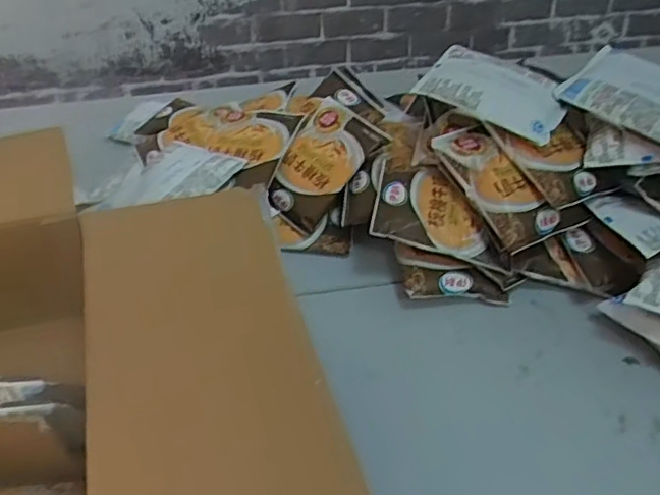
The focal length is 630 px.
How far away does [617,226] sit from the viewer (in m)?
0.56

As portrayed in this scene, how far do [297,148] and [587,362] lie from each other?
0.35 m

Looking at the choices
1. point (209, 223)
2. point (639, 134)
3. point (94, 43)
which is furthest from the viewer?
point (94, 43)

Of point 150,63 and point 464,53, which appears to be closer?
point 464,53

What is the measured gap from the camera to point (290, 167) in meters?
0.66

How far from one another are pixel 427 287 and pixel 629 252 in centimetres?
17.7

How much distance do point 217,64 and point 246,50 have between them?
57 millimetres

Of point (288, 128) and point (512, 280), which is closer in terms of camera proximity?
point (512, 280)

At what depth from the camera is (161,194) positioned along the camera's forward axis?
1.969 feet

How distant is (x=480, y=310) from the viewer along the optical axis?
1.863 ft

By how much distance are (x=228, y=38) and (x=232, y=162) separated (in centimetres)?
52.4

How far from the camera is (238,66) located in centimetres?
112.0

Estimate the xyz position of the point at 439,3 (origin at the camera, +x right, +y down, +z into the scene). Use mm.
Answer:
(199, -443, 1149)

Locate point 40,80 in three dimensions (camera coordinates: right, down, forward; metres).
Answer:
(-0.475, -0.273, 1.037)

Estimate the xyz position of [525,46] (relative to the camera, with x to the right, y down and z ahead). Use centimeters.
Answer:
(38.8, -40.0, 125.9)

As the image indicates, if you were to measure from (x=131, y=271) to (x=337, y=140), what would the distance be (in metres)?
0.28

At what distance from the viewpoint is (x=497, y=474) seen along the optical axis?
560mm

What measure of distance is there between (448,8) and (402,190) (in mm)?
696

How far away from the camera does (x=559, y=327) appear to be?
1.811 ft

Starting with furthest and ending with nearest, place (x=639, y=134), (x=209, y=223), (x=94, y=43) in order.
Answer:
(x=94, y=43) > (x=639, y=134) > (x=209, y=223)

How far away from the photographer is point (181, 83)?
1.10 m

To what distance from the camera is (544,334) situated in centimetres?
54.5

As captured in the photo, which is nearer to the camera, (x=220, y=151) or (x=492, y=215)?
(x=492, y=215)
